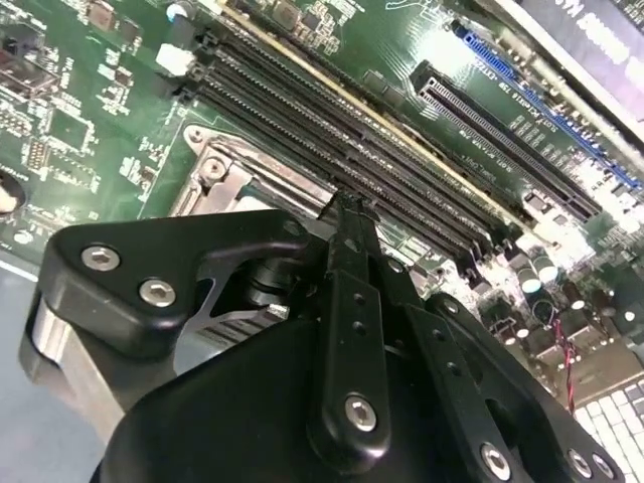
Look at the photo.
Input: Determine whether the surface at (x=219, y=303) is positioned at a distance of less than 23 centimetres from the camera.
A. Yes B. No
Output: A
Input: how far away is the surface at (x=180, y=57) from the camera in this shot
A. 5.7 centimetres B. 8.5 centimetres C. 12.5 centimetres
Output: C
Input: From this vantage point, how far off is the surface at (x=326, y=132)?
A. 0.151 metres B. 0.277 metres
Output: A
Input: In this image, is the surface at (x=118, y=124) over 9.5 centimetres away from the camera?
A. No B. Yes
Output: B
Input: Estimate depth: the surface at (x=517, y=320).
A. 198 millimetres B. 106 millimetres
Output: A
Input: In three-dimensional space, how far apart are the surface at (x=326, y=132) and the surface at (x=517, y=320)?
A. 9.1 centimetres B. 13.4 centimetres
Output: B
